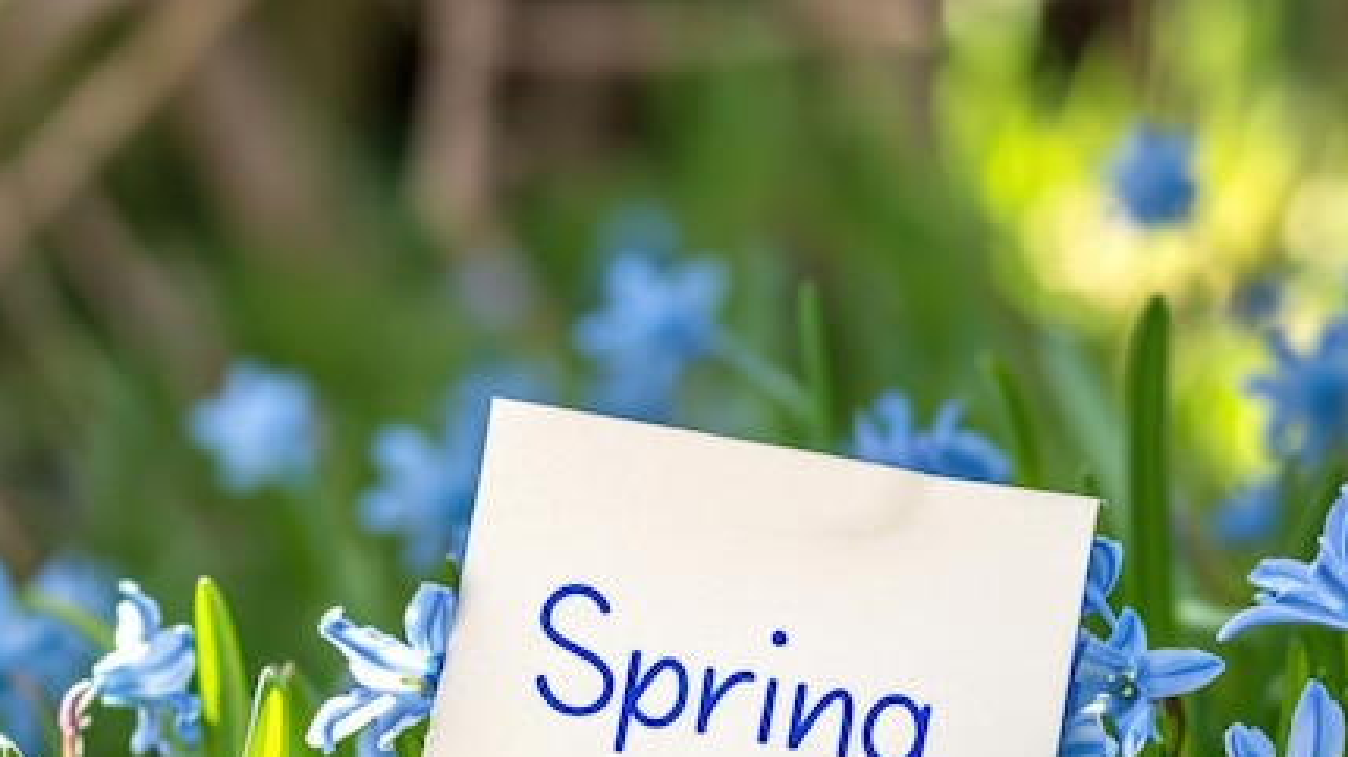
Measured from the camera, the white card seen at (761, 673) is 47 cm away.
